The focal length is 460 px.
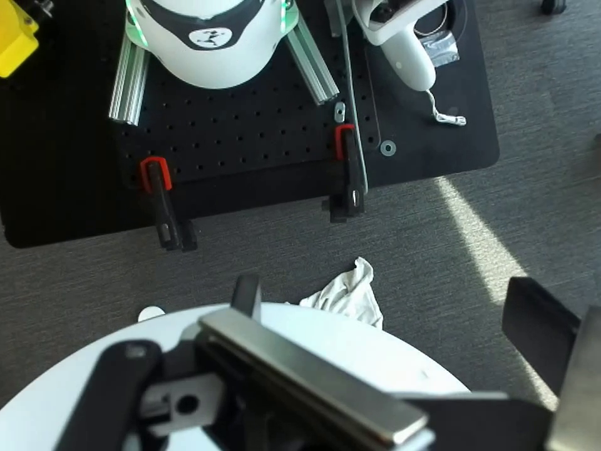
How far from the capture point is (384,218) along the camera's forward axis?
1.46 m

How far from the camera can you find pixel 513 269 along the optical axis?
151.2 cm

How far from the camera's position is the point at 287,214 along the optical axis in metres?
1.44

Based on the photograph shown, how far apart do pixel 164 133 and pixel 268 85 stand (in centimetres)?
13.0

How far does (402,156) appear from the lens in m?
0.56

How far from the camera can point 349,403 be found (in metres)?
0.08

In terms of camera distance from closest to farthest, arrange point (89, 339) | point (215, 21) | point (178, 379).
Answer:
point (178, 379) → point (215, 21) → point (89, 339)

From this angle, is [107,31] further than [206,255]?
No

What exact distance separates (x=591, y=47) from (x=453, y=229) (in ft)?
2.52

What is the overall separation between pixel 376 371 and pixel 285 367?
0.66m

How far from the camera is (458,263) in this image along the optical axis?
4.893 feet

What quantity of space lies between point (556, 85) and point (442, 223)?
0.60 m

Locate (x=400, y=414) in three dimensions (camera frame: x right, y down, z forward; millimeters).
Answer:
(16, 30, 74)

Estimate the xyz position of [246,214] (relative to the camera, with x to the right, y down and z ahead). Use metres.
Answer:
(-0.167, -0.034, 1.430)

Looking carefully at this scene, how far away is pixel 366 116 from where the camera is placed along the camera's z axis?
0.54 metres

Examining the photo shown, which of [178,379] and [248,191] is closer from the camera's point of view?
[178,379]

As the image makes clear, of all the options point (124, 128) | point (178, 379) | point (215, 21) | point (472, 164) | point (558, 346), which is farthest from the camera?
point (472, 164)

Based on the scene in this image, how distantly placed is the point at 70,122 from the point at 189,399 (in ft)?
1.69

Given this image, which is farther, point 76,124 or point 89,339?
point 89,339

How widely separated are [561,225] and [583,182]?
0.529 feet

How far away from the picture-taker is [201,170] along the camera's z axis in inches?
20.53

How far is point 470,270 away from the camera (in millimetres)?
1496

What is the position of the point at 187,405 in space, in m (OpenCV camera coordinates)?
(-0.027, 0.043, 0.108)
